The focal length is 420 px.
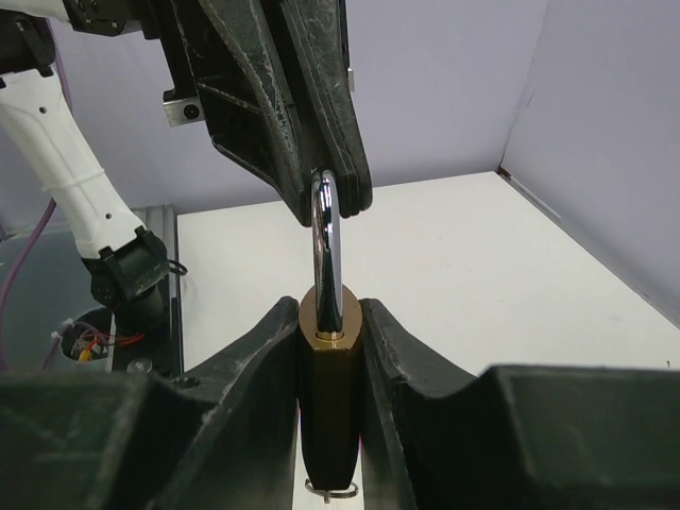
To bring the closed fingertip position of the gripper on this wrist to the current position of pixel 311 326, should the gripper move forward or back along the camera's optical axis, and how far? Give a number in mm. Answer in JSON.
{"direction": "back", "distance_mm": 38}

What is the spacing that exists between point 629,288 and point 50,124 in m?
0.832

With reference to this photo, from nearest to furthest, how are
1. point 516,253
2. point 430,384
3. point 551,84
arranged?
point 430,384 < point 516,253 < point 551,84

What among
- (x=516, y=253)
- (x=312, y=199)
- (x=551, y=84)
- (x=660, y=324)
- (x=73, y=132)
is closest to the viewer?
(x=312, y=199)

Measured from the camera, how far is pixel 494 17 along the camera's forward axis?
76.5 cm

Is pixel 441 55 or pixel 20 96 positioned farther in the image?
pixel 441 55

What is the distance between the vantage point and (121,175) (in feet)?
2.457

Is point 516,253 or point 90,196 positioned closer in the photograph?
point 90,196

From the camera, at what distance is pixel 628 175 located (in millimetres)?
692

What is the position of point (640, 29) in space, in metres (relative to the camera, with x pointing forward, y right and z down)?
(0.634, 0.465, -0.341)

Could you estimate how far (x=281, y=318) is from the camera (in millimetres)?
114

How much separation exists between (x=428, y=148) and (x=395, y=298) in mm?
416

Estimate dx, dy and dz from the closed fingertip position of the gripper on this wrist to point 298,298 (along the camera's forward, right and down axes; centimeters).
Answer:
(48.5, -5.7, 5.2)

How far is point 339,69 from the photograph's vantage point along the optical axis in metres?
0.116

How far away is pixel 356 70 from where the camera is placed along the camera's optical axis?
754mm

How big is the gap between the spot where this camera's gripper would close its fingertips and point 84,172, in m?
0.405

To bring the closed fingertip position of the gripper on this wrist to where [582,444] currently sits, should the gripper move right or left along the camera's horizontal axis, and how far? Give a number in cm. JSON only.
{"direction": "right", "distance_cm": 2.0}

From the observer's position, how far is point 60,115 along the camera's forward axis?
16.31 inches

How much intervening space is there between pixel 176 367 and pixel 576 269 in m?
0.652

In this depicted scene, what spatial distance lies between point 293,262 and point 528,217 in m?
0.483

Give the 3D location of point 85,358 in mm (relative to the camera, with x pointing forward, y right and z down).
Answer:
(537, -327, 139)

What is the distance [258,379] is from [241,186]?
2.608ft

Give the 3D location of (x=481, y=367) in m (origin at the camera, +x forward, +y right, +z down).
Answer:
(0.550, 0.191, 0.153)

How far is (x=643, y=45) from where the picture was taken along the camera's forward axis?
2.075ft

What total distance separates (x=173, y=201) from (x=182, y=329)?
327 mm

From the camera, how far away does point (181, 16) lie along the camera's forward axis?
139mm

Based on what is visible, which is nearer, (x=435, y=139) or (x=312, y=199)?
(x=312, y=199)
